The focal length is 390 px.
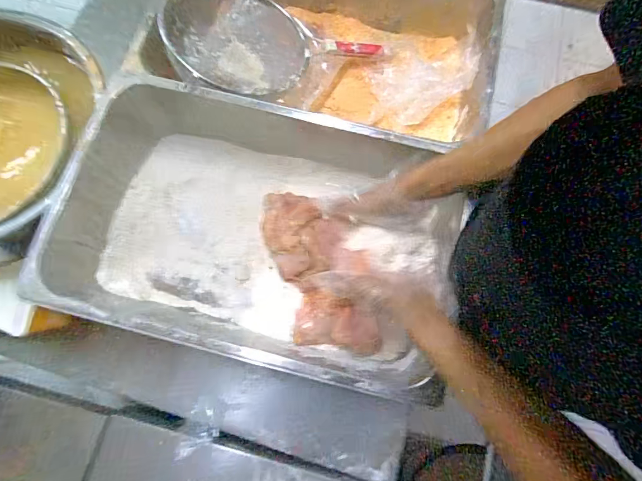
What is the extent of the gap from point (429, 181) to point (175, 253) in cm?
42.1

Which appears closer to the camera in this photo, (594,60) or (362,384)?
(362,384)

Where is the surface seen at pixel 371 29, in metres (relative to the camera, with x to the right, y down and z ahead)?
(0.098, -0.412, 0.724)

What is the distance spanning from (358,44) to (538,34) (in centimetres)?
141.5

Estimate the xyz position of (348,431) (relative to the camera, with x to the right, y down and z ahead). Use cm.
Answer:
(4.2, 28.1, 59.4)

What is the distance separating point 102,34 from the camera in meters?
0.951

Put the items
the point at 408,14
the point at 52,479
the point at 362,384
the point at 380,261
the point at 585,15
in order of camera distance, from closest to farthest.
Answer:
the point at 362,384, the point at 380,261, the point at 52,479, the point at 408,14, the point at 585,15

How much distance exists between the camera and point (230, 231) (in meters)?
0.655

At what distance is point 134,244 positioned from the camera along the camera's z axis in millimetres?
633

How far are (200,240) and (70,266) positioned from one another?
0.179 m

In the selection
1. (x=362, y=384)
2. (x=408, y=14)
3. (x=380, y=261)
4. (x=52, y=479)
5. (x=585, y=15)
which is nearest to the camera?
(x=362, y=384)

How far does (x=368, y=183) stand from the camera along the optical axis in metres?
0.645

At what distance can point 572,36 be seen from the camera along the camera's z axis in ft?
5.244

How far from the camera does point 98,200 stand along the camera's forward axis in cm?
61.3

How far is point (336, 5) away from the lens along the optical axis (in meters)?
0.698

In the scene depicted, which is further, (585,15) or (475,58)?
(585,15)

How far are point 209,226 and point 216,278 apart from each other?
0.088m

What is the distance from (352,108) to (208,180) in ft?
0.953

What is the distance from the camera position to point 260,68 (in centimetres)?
67.3

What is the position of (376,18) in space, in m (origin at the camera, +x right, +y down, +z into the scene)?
(0.105, -0.424, 0.704)

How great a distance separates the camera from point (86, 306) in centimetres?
49.4

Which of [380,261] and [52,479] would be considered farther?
[52,479]

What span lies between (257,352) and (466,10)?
26.89 inches
